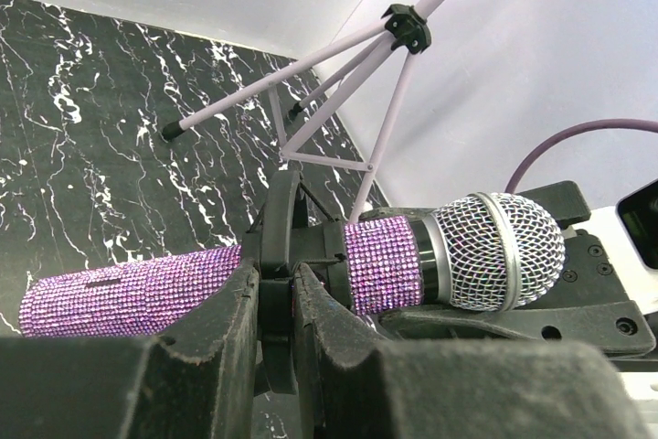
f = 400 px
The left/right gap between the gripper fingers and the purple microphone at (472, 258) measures 3.1 inches to the right.
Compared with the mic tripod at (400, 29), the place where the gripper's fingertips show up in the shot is lower.
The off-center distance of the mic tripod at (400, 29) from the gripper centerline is 5.2 inches to the right.
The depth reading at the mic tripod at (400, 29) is 16.9 inches.
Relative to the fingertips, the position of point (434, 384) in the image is lower.
